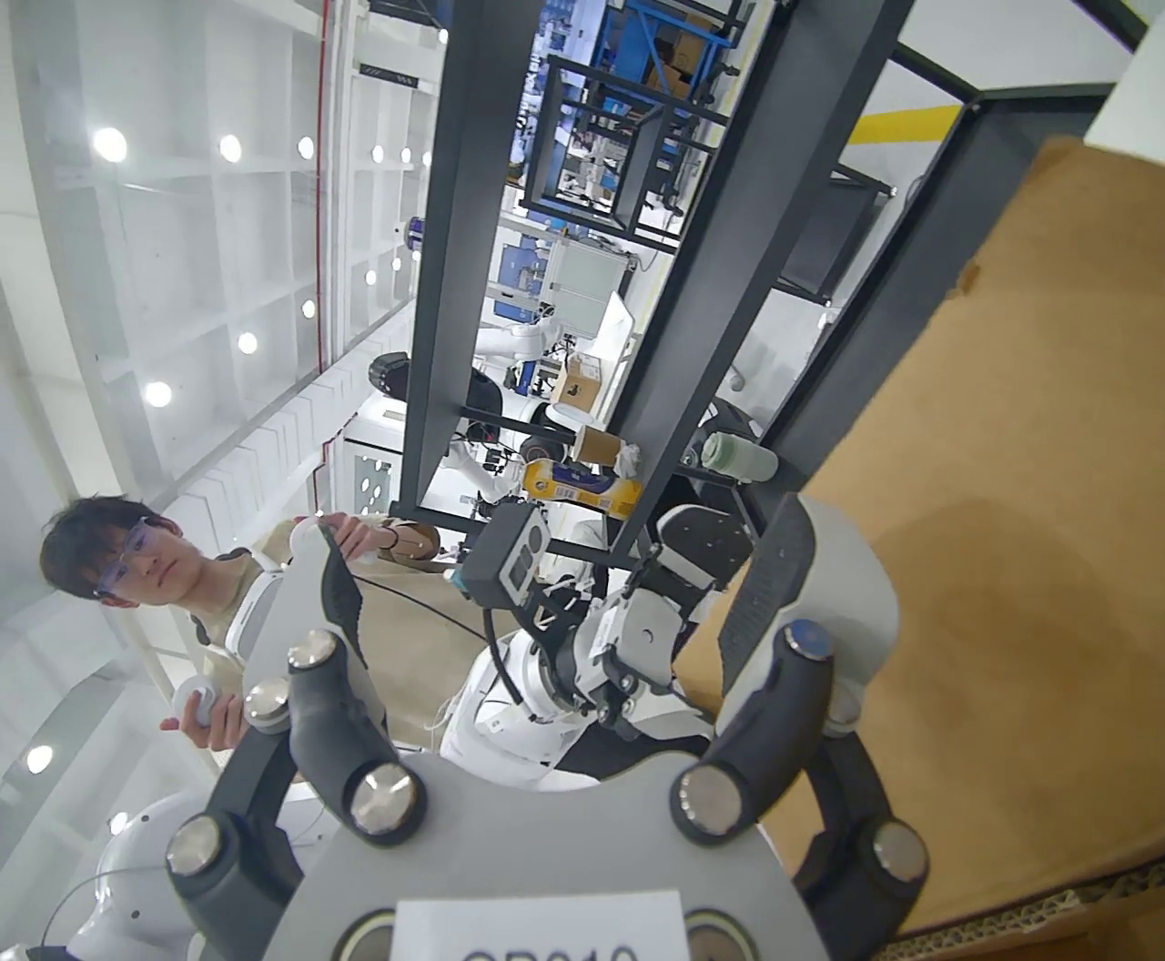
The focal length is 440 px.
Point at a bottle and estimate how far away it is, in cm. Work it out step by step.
Pixel: (548, 479)
Edge pixels: (523, 474), (635, 502)
Apparent span = sqrt((635 - 523)^2 + (502 - 474)^2) = 115 px
Actual span: about 17.0 cm
Distance = focal length * actual span / apparent span = 440 * 17.0 / 115 = 65.0 cm
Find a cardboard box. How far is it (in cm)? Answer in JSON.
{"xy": [580, 381], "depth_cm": 162.5}
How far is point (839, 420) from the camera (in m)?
0.757
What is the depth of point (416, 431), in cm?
55.4
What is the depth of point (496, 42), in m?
0.394
